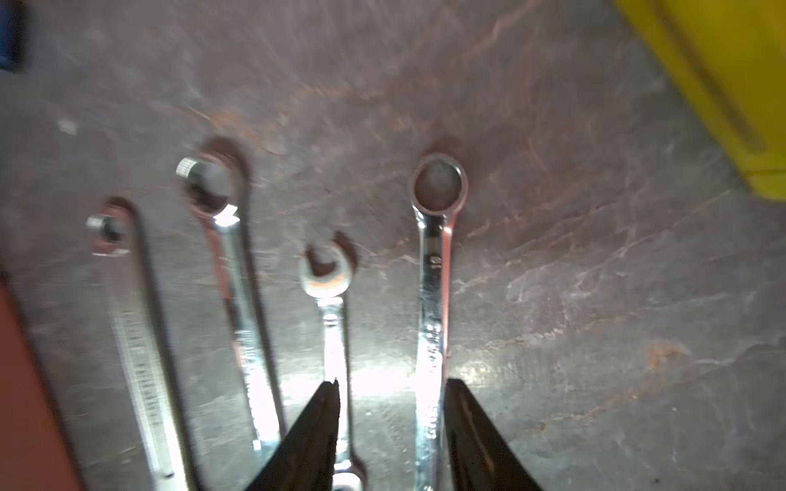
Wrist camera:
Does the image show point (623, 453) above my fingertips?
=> No.
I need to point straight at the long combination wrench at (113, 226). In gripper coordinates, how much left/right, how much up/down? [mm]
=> Move the gripper 165 mm to the left and 23 mm up.
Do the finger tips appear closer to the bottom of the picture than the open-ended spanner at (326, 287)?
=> Yes.
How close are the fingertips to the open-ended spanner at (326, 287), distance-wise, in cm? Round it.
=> Estimated at 7 cm.
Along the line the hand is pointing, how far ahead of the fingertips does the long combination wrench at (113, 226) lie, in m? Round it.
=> Close to 0.09 m.
